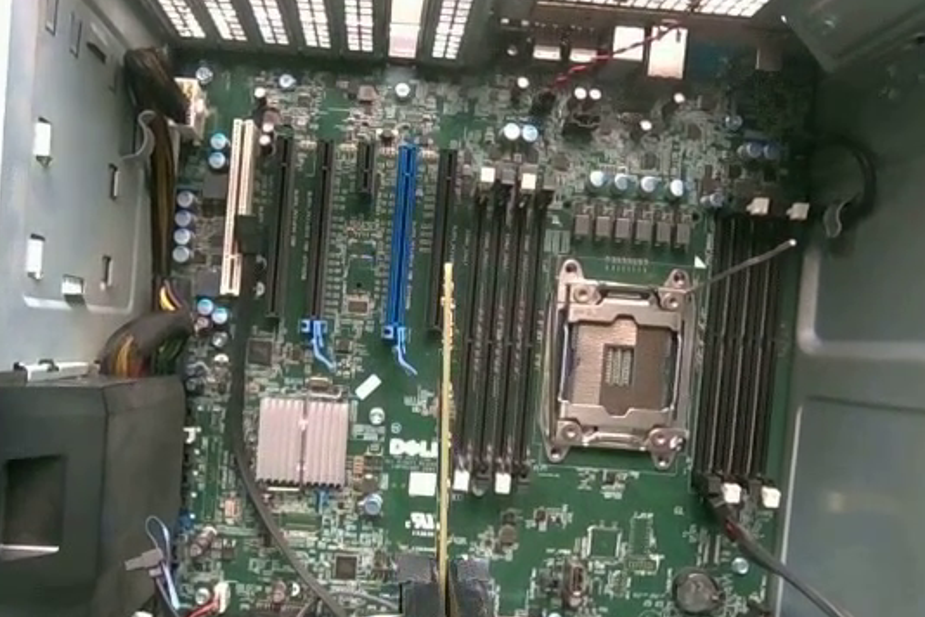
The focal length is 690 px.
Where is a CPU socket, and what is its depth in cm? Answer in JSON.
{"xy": [620, 338], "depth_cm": 34.6}
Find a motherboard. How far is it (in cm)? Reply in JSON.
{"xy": [586, 201], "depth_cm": 34.6}
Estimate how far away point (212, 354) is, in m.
0.345
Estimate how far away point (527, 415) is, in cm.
34.5
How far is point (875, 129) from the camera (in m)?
0.306
